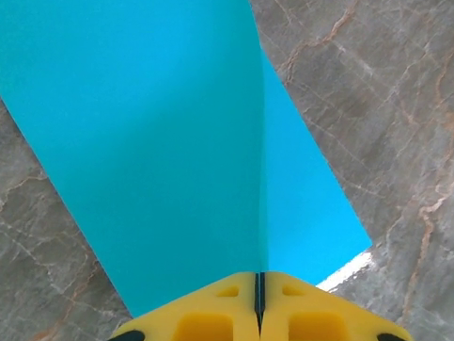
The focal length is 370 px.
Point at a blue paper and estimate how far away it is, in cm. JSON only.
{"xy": [112, 36], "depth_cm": 13.7}
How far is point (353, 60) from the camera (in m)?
0.164
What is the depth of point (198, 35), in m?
0.145
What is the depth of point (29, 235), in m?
0.127
